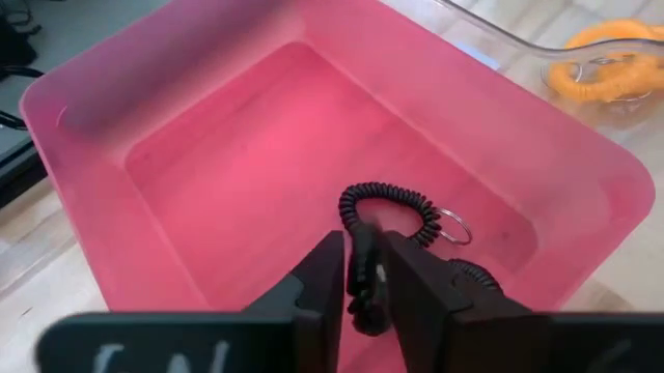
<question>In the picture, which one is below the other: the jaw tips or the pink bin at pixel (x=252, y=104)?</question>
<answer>the jaw tips</answer>
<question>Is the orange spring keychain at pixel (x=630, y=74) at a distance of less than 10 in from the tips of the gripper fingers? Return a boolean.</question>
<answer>true</answer>
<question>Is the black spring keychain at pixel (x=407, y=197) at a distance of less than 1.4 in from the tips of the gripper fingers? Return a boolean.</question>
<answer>false</answer>
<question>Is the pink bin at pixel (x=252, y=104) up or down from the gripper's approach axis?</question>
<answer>up</answer>
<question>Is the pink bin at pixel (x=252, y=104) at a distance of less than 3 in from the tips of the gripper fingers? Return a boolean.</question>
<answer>false</answer>
